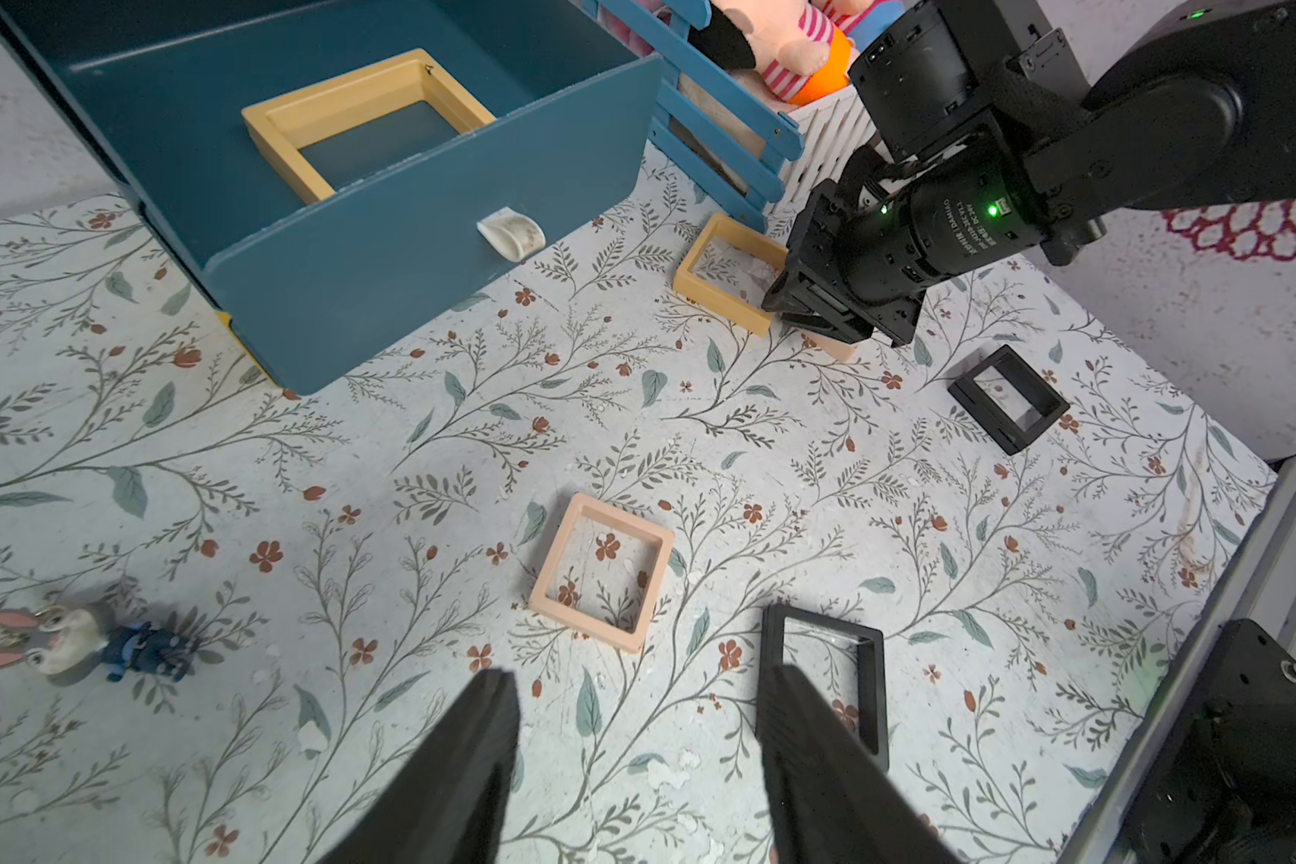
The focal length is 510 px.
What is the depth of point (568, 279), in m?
0.42
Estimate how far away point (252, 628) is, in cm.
27.2
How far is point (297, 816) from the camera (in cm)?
24.1
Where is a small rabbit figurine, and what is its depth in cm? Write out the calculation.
Location: (71, 644)
Edge pixels: (81, 679), (84, 607)
Size in the image = √((84 - 81)² + (679 - 607)²) = 72 px
Physical size ≈ 3.2 cm
Depth = focal length × physical size / size in the image = 510 × 3.2 / 72 = 22.7 cm
